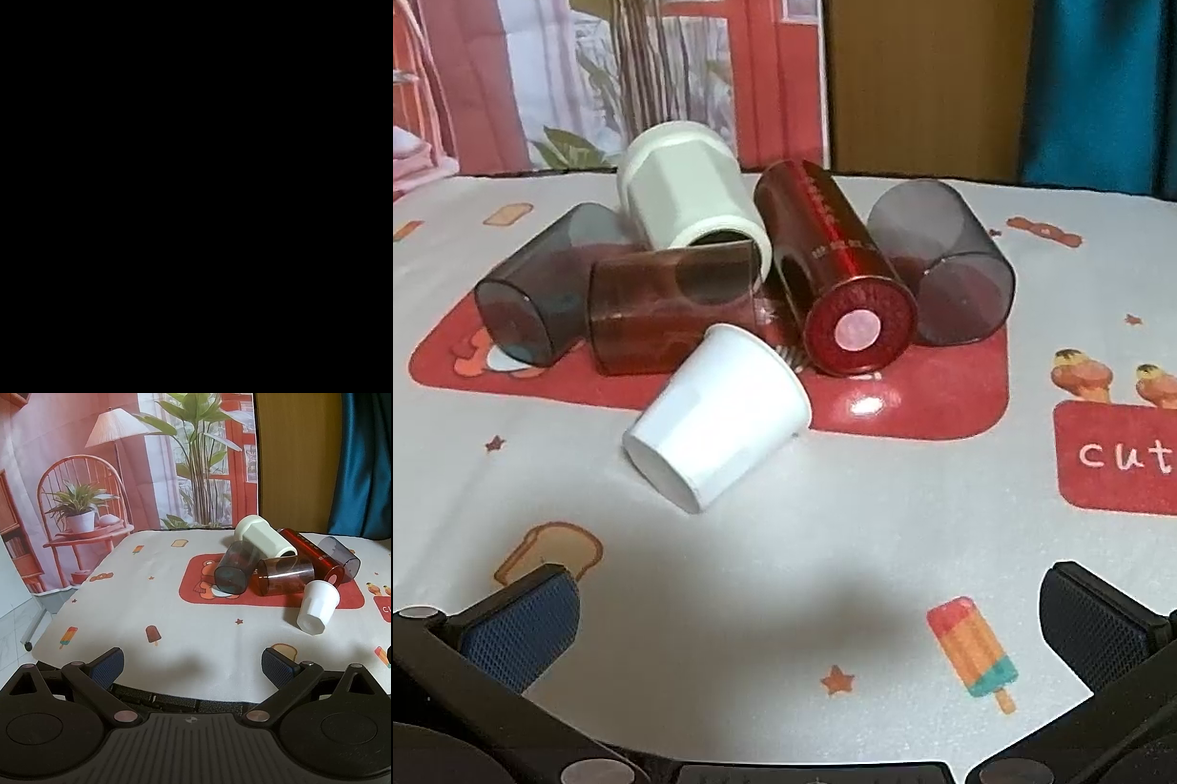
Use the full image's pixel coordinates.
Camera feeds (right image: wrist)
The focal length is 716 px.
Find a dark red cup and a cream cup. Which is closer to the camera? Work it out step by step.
Dark red cup: at (838, 269), depth ≈ 36.3 cm
Cream cup: at (691, 198), depth ≈ 41.3 cm
Compare the depths: 36.3 < 41.3
Closer: dark red cup
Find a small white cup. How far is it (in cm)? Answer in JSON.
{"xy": [721, 417], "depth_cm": 29.7}
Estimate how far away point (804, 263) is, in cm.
38.5
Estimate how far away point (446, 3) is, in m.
0.683
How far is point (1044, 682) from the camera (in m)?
0.245
